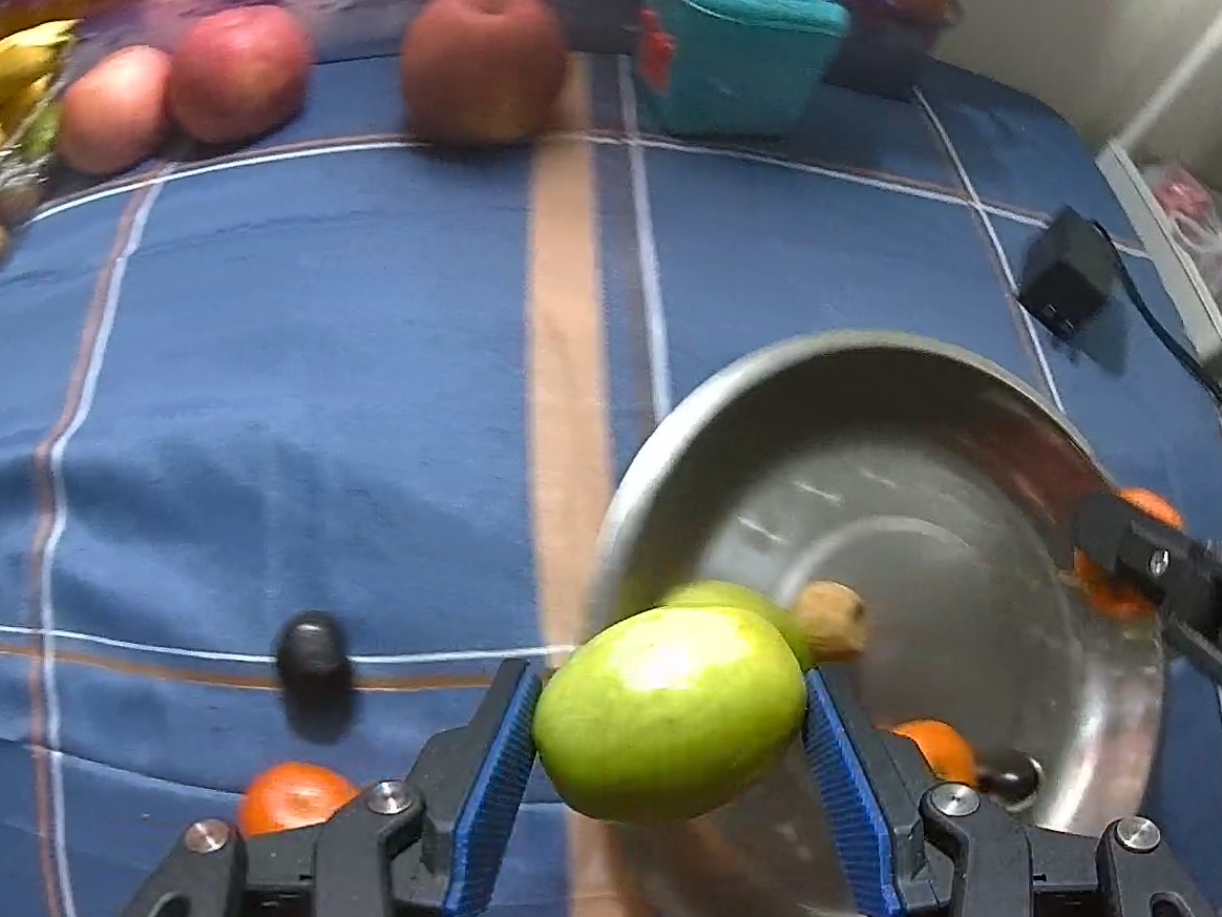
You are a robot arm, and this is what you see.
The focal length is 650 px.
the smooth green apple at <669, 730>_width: 0.048 meters
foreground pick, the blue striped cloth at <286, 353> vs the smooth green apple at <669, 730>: the smooth green apple
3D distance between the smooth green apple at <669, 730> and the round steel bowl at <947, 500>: 0.184 meters
